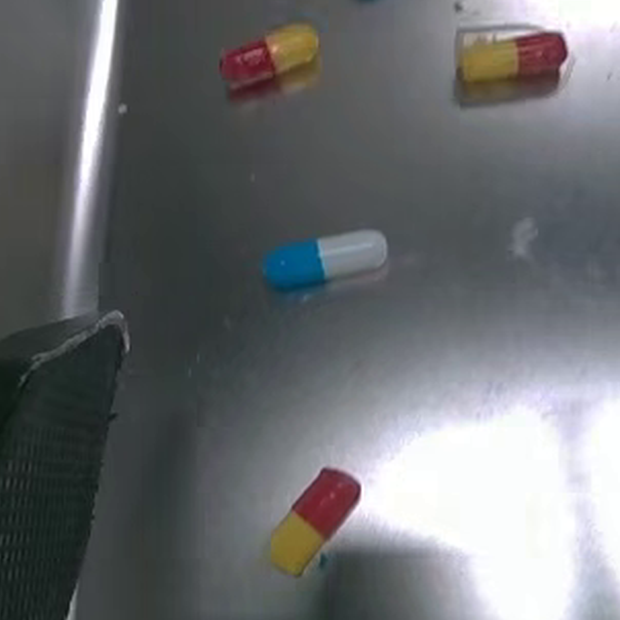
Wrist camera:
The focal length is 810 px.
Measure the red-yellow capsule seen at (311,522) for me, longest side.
18 millimetres
